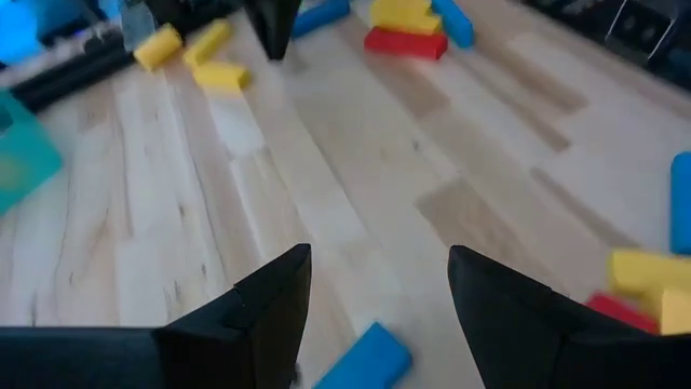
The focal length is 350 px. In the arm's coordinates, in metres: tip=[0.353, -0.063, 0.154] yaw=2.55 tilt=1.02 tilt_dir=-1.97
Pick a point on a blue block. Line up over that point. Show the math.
Blue block: pixel (375, 362)
Where the gripper would land: (434, 360)
Error right in the picture ≈ -0.031 m
Error up in the picture ≈ -0.005 m
Picture right, in the arm's axes = (cos(yaw), sin(yaw)) = (cos(2.55), sin(2.55)) = (-0.830, 0.558)
Picture up, in the arm's axes = (-sin(yaw), cos(yaw)) = (-0.558, -0.830)
Move = error right · picture right + error up · picture up = -0.031 · (-0.830, 0.558) + (-0.005) · (-0.558, -0.830) = (0.029, -0.013) m
Target = tip + move = (0.353, -0.063) + (0.029, -0.013) = (0.382, -0.076) m
Distance to move = √(0.029² + (-0.013)²) = 0.032 m
Already lined up (within 0.02 m)? 0.032 ≥ 0.02, so no
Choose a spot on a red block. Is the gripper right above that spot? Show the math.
Red block: pixel (384, 41)
Where the gripper would land: (434, 360)
Error right in the picture ≈ -0.003 m
Error up in the picture ≈ 0.324 m
Picture right, in the arm's axes = (cos(yaw), sin(yaw)) = (cos(2.55), sin(2.55)) = (-0.830, 0.558)
Picture up, in the arm's axes = (-sin(yaw), cos(yaw)) = (-0.558, -0.830)
Move = error right · picture right + error up · picture up = -0.003 · (-0.830, 0.558) + 0.324 · (-0.558, -0.830) = (-0.178, -0.271) m
Target = tip + move = (0.353, -0.063) + (-0.178, -0.271) = (0.175, -0.334) m
Distance to move = √((-0.178)² + (-0.271)²) = 0.324 m
Lined up (within 0.02 m)? 0.324 ≥ 0.02, so no
